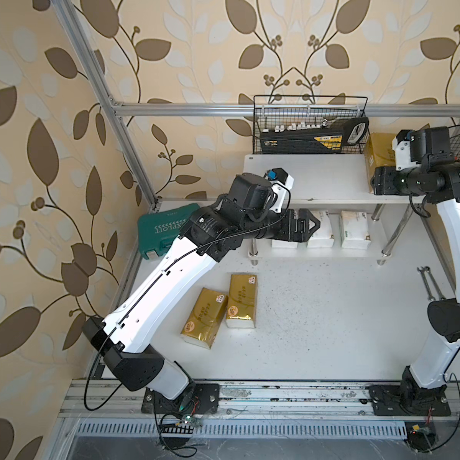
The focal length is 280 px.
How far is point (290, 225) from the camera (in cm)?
55.1
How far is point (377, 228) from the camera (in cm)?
106.6
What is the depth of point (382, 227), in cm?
106.0
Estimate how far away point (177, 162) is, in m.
1.12
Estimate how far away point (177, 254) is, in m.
0.44
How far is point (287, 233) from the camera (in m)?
0.56
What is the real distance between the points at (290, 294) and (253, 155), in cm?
47.4
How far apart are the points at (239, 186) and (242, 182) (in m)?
0.01
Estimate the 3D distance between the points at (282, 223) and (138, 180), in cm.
83.6
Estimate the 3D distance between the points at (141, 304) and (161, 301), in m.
0.03
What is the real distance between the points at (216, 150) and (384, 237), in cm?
70.4
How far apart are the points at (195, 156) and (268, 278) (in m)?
0.54
